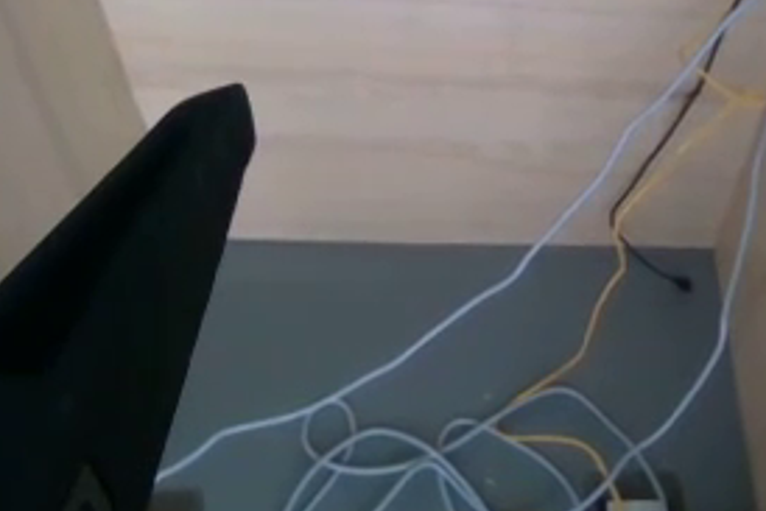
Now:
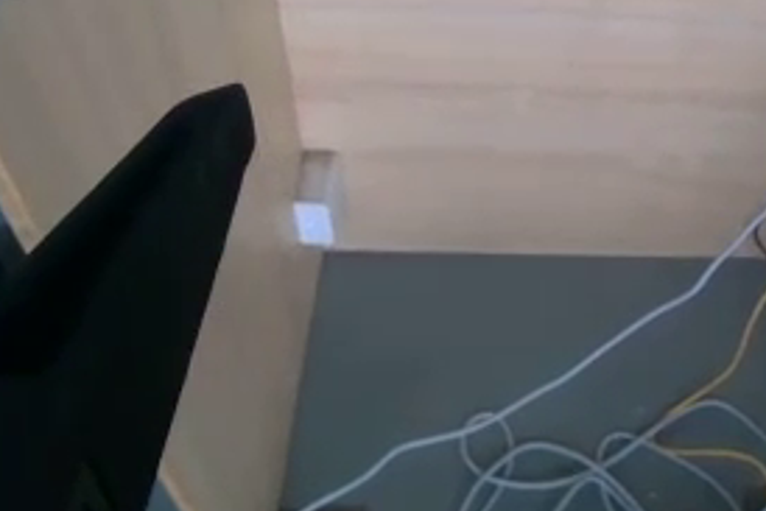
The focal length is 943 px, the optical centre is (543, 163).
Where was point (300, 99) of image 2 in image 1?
[136, 86]
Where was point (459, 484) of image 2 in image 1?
[295, 469]
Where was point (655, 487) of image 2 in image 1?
[492, 473]
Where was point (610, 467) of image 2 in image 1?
[448, 453]
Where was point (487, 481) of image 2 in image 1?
[324, 466]
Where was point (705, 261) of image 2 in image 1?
[570, 250]
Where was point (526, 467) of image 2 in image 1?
[365, 453]
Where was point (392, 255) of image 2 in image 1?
[257, 243]
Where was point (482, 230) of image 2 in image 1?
[342, 218]
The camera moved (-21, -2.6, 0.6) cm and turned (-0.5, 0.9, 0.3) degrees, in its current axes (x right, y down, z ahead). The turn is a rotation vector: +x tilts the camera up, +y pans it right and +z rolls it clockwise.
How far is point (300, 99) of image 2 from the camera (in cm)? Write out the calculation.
Match in image 1: (136, 86)
Lens distortion: small
Corrected for the turn = (136, 86) rotated by (0.5, -0.9, -0.3) degrees = (118, 79)
Parallax in x = 118 - 300 = -182 px
Pixels from centre = 118 - 543 = -425 px
Depth = (focal length * move right - pixels from centre * move ahead) / parallax = (943 * (-21) - (-425) * 0.6) / (-182) = (-19803 - (-255)) / (-182) = -19548 / (-182) = 107.4 cm
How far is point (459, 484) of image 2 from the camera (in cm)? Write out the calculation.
Match in image 1: (295, 469)
Lens distortion: small
Corrected for the turn = (295, 469) rotated by (0.5, -0.9, -0.3) degrees = (281, 463)
Parallax in x = 281 - 459 = -178 px
Pixels from centre = 281 - 543 = -262 px
Depth = (focal length * move right - pixels from centre * move ahead) / parallax = (943 * (-21) - (-262) * 0.6) / (-178) = (-19803 - (-157.2)) / (-178) = -19645.8 / (-178) = 110.4 cm
